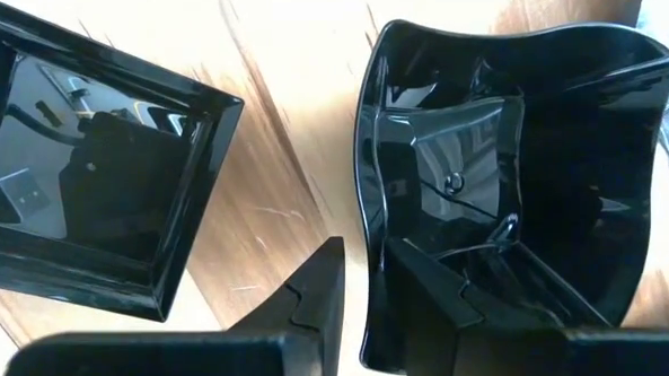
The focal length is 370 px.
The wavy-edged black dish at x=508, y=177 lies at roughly 11.5 cm from the camera.
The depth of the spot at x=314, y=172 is 11.1 cm.
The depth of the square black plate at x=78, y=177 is 9.2 cm.
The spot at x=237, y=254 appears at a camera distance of 11.1 cm.
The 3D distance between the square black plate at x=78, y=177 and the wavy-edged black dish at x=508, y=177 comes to 12.2 cm.
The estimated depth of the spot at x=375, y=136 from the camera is 10.4 cm.
